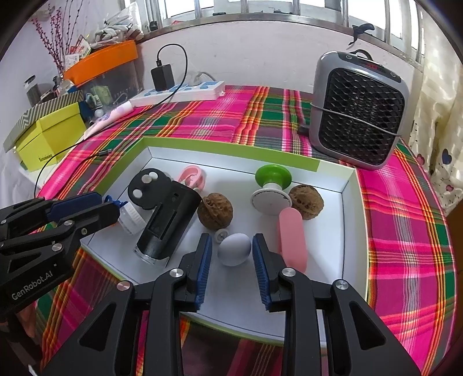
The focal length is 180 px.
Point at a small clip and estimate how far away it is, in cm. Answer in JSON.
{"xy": [192, 176], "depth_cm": 16.7}
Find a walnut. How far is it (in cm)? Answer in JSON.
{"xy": [216, 211], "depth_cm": 13.3}
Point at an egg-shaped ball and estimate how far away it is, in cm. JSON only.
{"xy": [234, 249], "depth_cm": 11.2}
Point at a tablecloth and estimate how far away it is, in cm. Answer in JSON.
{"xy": [260, 116], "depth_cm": 27.8}
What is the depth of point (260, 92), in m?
0.361
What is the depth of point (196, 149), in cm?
18.4
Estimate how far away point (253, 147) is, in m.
0.159
